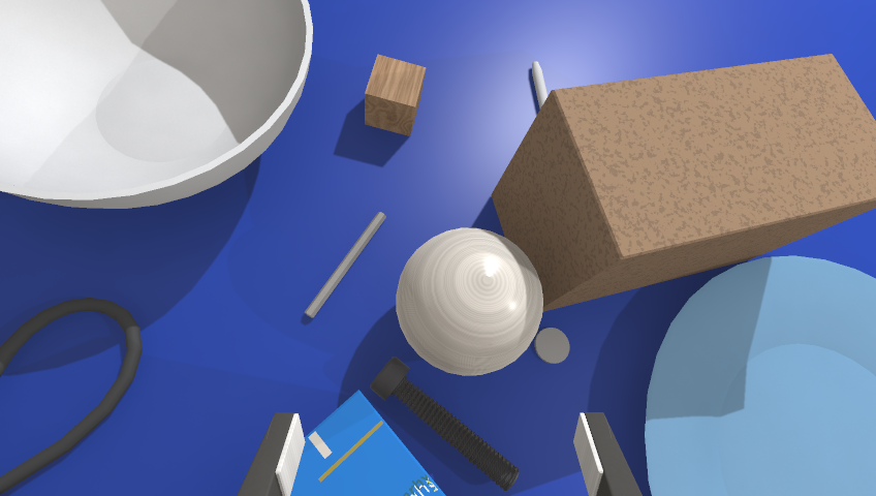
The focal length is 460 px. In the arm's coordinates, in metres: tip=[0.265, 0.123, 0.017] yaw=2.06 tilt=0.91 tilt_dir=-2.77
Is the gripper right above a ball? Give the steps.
Ball: pixel (469, 302)
Spot straight below the gripper: (408, 424)
Offset right in the picture: about 0.016 m
Offset up in the picture: about 0.045 m
Picture right, in the arm's axes = (cos(yaw), sin(yaw)) = (cos(2.06), sin(2.06)) = (-0.470, 0.883)
Picture up, in the arm's axes = (-sin(yaw), cos(yaw)) = (-0.883, -0.470)
Move = offset right * picture right + offset up * picture up = 0.016 * (-0.470, 0.883) + 0.045 * (-0.883, -0.470) = (-0.047, -0.007) m
New position = tip + move = (0.265, 0.123) + (-0.047, -0.007) = (0.218, 0.116) m
Length of the move = sqrt((-0.047)^2 + (-0.007)^2) = 0.048 m
Lined up (within 0.02 m)? 0.048 >= 0.02, so no
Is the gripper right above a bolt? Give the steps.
Bolt: pixel (444, 424)
Spot straight below the gripper: (408, 424)
Offset right in the picture: about 0.015 m
Offset up in the picture: about 0.000 m
Picture right, in the arm's axes = (cos(yaw), sin(yaw)) = (cos(2.06), sin(2.06)) = (-0.470, 0.883)
Picture up, in the arm's axes = (-sin(yaw), cos(yaw)) = (-0.883, -0.470)
Move = offset right * picture right + offset up * picture up = 0.015 * (-0.470, 0.883) + 0.000 * (-0.883, -0.470) = (-0.007, 0.013) m
New position = tip + move = (0.265, 0.123) + (-0.007, 0.013) = (0.258, 0.136) m
Length of the move = sqrt((-0.007)^2 + 0.013^2) = 0.015 m
Lined up (within 0.02 m)? 0.015 < 0.02, so yes
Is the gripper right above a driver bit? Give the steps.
Driver bit: pixel (345, 265)
Spot straight below the gripper: (408, 424)
Offset right in the picture: about -0.035 m
Offset up in the picture: about 0.077 m
Picture right, in the arm's axes = (cos(yaw), sin(yaw)) = (cos(2.06), sin(2.06)) = (-0.470, 0.883)
Picture up, in the arm's axes = (-sin(yaw), cos(yaw)) = (-0.883, -0.470)
Move = offset right * picture right + offset up * picture up = -0.035 * (-0.470, 0.883) + 0.077 * (-0.883, -0.470) = (-0.052, -0.067) m
New position = tip + move = (0.265, 0.123) + (-0.052, -0.067) = (0.213, 0.056) m
Length of the move = sqrt((-0.052)^2 + (-0.067)^2) = 0.085 m
Lined up (within 0.02 m)? 0.085 >= 0.02, so no
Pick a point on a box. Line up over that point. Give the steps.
Box: pixel (685, 174)
Spot straight below the gripper: (408, 424)
Offset right in the picture: about 0.096 m
Offset up in the picture: about 0.091 m
Picture right, in the arm's axes = (cos(yaw), sin(yaw)) = (cos(2.06), sin(2.06)) = (-0.470, 0.883)
Picture up, in the arm's axes = (-sin(yaw), cos(yaw)) = (-0.883, -0.470)
Move = offset right * picture right + offset up * picture up = 0.096 * (-0.470, 0.883) + 0.091 * (-0.883, -0.470) = (-0.125, 0.042) m
New position = tip + move = (0.265, 0.123) + (-0.125, 0.042) = (0.140, 0.165) m
Length of the move = sqrt((-0.125)^2 + 0.042^2) = 0.132 m
Already lined up (within 0.02 m)? 0.132 >= 0.02, so no
